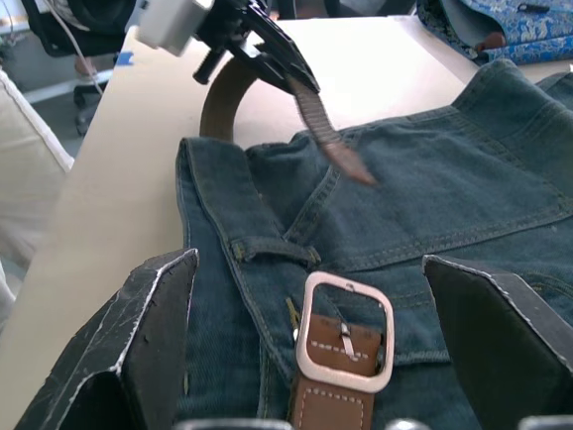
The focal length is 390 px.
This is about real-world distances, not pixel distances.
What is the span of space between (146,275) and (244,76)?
24.0cm

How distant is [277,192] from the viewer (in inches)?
10.58

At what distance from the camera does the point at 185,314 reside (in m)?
0.092

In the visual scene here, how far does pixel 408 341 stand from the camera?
7.09 inches

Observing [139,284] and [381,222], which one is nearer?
[139,284]

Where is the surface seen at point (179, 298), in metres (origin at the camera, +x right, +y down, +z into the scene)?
(-0.024, 0.019, 0.087)

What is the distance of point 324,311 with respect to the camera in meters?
0.175

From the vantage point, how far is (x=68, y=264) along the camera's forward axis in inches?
9.06

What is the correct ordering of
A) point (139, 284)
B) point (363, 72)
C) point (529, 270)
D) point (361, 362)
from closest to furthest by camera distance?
point (139, 284) → point (361, 362) → point (529, 270) → point (363, 72)

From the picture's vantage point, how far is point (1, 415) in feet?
0.544

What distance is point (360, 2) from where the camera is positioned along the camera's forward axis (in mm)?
1103

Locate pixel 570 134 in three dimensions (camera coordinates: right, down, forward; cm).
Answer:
(21.7, -6.2, 29.3)

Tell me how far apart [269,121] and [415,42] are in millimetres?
294

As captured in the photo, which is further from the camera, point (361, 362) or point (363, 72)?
point (363, 72)

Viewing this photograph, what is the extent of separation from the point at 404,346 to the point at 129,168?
0.237m

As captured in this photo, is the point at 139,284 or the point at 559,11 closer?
the point at 139,284

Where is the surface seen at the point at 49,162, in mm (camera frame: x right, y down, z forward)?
(-361, -79, 590)

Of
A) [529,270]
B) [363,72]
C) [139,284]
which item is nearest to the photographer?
[139,284]

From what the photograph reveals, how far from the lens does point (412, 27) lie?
57.1 cm

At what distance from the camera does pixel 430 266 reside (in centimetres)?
10.5

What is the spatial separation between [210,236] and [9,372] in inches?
4.45

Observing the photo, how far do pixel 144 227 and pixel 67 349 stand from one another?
20.1cm

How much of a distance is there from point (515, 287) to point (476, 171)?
9.72 inches
